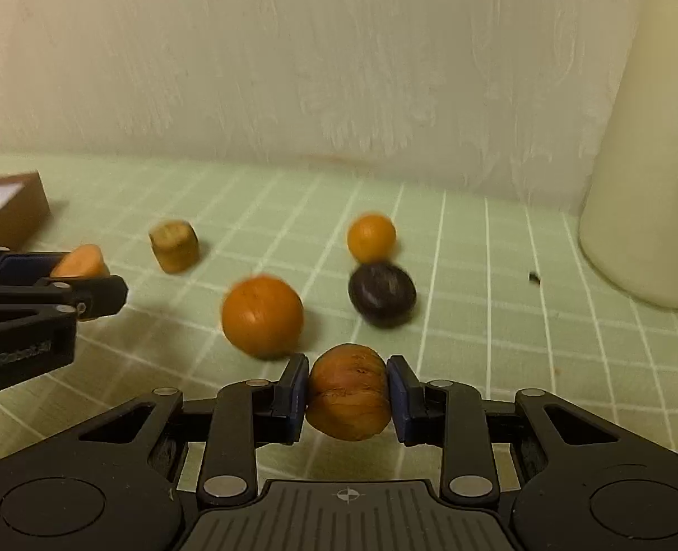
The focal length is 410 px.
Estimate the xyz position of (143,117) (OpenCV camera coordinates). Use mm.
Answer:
(-238, -189, 442)

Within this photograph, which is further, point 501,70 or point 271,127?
point 271,127

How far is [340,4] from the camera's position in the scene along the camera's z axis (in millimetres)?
320

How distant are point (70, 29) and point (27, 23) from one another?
106mm

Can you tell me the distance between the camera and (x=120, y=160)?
0.429 meters

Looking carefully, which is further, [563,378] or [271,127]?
[271,127]

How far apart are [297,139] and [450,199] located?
16.7 centimetres

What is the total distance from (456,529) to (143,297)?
0.257 m

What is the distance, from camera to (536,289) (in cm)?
27.0

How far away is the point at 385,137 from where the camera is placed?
1.277 feet

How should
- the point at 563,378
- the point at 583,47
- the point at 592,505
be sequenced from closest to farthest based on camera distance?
the point at 592,505 < the point at 563,378 < the point at 583,47

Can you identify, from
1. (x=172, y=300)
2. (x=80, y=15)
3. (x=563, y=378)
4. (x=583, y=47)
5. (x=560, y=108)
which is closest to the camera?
(x=563, y=378)

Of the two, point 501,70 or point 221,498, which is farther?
point 501,70

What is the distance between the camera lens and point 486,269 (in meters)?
0.287

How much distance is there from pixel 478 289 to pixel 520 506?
9.00 inches

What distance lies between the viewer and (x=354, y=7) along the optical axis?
31.9 centimetres

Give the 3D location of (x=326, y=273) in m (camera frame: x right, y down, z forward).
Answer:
(-0.008, -0.001, 0.282)

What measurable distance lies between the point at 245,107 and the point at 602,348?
389 millimetres

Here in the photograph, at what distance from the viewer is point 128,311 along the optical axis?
9.78 inches

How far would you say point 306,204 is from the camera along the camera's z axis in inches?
13.84

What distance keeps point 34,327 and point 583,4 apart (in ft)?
1.374

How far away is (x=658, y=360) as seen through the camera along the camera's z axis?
0.213 metres

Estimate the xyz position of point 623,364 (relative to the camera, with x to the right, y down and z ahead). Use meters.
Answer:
(0.176, 0.057, 0.213)
